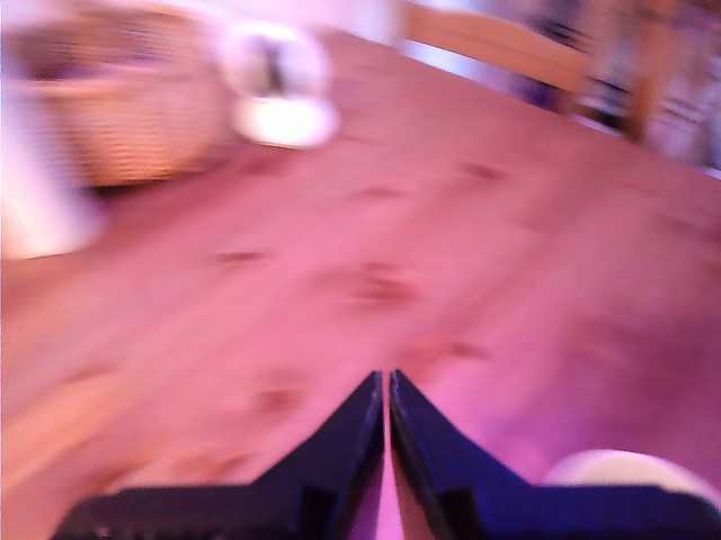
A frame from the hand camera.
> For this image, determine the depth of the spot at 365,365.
383 mm.
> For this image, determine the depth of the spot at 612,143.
579 mm.
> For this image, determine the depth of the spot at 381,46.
778 mm.
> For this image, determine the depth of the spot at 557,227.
483 mm.
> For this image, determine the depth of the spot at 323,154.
582 mm.
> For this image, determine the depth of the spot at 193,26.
500 mm.
